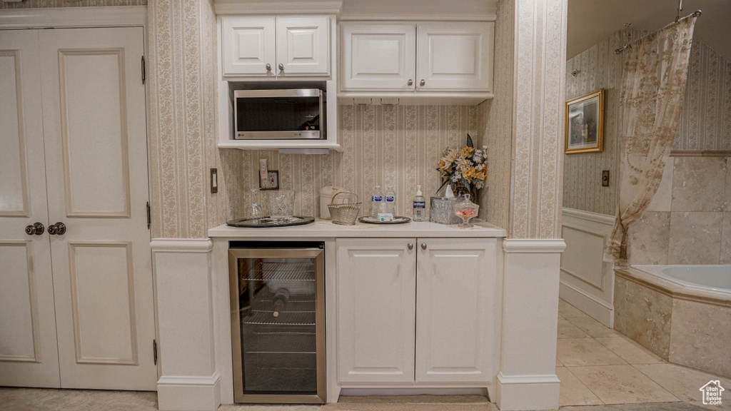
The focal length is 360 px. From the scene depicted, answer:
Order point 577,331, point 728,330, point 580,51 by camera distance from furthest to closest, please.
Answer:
point 580,51, point 577,331, point 728,330

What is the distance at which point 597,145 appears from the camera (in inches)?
131

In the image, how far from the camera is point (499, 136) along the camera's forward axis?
2.09 metres

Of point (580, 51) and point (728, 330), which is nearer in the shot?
point (728, 330)

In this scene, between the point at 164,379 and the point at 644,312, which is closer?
the point at 164,379

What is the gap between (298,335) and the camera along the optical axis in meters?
2.08

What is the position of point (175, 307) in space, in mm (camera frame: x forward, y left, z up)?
(2004, 1065, -571)

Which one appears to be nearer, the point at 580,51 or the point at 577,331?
the point at 577,331

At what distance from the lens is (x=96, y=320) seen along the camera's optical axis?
2.16 meters

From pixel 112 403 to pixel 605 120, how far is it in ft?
14.1

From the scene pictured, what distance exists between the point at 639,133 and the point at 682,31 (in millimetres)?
707

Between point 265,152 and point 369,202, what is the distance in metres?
0.80

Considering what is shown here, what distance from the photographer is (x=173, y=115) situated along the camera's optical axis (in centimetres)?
195

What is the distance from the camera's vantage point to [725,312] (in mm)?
2326

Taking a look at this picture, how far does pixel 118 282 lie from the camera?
213cm

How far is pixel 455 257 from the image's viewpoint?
78.9 inches

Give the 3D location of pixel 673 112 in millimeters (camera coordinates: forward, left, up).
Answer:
(2551, -2203, 666)

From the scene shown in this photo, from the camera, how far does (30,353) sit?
2199 millimetres

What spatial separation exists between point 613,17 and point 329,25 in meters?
2.33

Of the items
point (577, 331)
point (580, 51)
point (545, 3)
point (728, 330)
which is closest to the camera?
point (545, 3)

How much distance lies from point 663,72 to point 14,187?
4375 millimetres

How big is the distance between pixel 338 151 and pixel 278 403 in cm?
161

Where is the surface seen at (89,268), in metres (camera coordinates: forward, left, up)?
(2.12, 1.64, -0.38)
